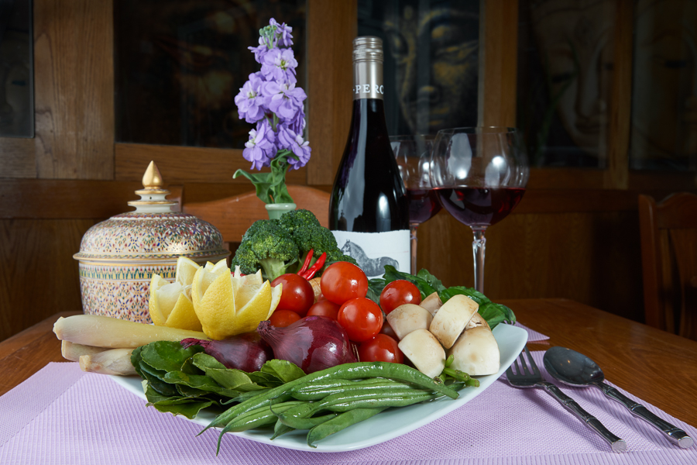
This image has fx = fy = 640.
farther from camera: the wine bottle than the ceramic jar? Yes
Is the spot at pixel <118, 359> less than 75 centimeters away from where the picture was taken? Yes
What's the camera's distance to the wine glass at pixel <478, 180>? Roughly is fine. 64 centimeters
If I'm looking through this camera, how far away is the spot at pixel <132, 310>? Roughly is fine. 59 centimeters
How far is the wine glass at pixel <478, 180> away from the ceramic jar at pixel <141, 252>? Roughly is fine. 33 centimeters
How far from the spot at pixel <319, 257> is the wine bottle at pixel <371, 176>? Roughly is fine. 18 centimeters
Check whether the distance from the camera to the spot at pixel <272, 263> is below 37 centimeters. No
